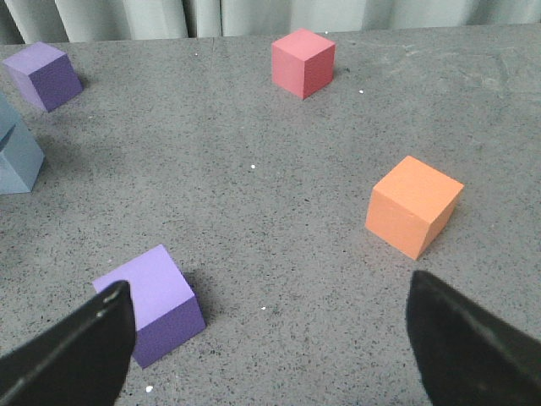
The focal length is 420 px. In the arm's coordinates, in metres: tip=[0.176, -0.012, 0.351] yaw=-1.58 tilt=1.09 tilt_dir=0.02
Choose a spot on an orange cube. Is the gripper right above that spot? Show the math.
Orange cube: at (414, 205)
Where the gripper would land: below the image
Error right in the image ≈ 0.114 m
Error up in the image ≈ 0.183 m
Image right, in the arm's axes = (cos(yaw), sin(yaw)) = (cos(-1.58), sin(-1.58)) = (-0.009, -1.000)
Image up, in the arm's axes = (-sin(yaw), cos(yaw)) = (1.000, -0.009)
Move = error right × image right + error up × image up = 0.114 × (-0.009, -1.000) + 0.183 × (1.000, -0.009) = (0.182, -0.116) m
Goal = tip + move = (0.176, -0.012) + (0.182, -0.116) = (0.358, -0.128) m
Length of the move = √(0.182² + (-0.116)²) = 0.216 m
Lined up (within 0.02 m)? 0.216 ≥ 0.02, so no
